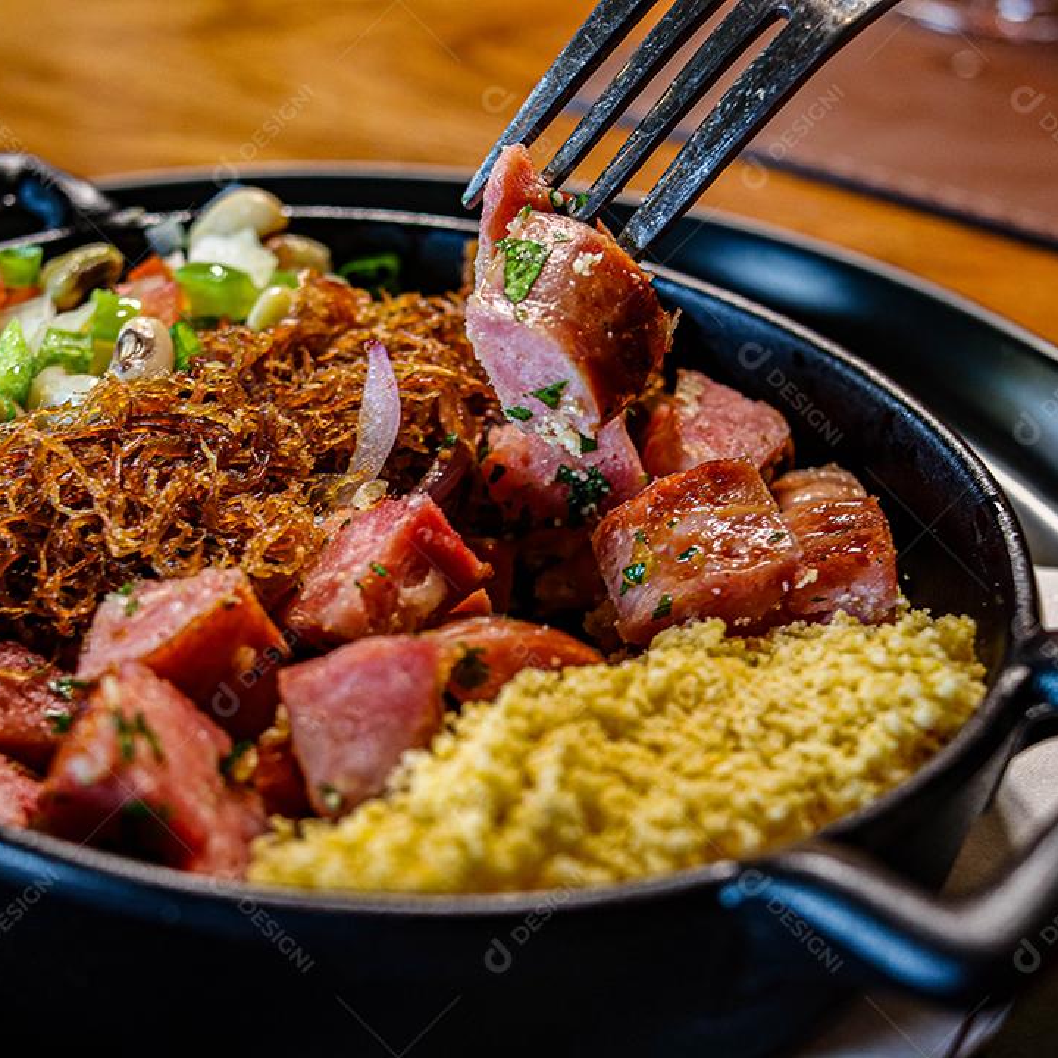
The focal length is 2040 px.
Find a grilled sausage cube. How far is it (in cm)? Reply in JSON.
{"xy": [149, 778], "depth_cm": 25.1}
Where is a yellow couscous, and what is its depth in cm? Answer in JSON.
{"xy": [650, 763], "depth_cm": 25.7}
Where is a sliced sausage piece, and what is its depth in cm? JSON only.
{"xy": [557, 312], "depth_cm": 30.0}
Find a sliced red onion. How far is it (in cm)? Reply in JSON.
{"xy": [375, 418], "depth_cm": 32.5}
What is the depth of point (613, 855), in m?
0.245
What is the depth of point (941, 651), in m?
0.283
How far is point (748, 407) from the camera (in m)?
0.344
